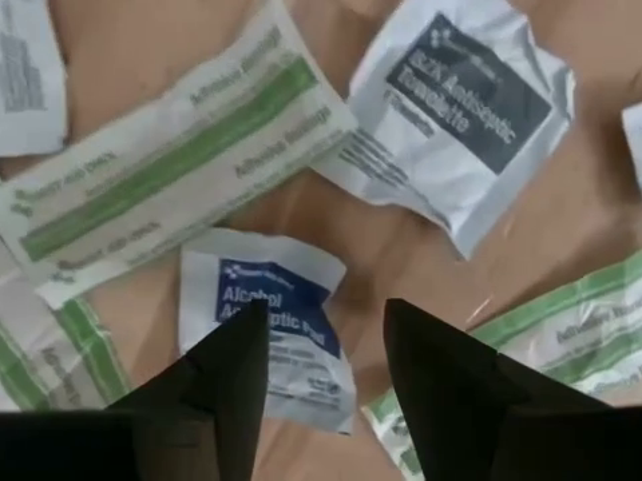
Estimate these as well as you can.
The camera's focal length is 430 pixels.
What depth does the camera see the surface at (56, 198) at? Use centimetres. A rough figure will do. 10cm.
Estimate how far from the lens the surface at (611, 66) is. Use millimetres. 107mm.
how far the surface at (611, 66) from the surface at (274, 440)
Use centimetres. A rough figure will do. 13cm.
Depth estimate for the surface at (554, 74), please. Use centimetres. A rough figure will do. 11cm.
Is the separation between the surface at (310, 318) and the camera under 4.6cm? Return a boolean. False
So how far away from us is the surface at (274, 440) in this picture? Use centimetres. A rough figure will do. 12cm.
